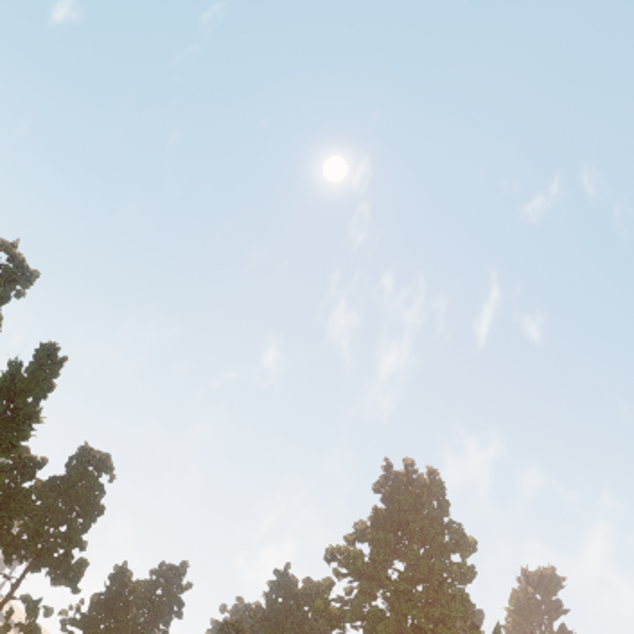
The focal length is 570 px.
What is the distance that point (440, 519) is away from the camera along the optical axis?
226 feet

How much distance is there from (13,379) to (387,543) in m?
43.7

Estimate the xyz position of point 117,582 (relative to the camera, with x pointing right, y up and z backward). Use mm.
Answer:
(-21944, -29442, -57556)

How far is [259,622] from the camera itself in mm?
63234

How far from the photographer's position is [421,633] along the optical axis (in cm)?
5576

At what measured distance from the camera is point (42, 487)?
54.0 meters

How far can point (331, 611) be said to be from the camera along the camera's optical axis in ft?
194

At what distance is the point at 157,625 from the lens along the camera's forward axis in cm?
6343

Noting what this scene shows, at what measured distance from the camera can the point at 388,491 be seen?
71.0 metres

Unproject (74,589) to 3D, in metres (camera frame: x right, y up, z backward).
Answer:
(-22.62, -25.64, -48.13)

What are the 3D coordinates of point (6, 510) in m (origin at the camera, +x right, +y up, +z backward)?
(-28.23, -17.71, -46.63)

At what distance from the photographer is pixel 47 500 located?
5277 cm

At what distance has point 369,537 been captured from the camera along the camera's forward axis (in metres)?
64.5
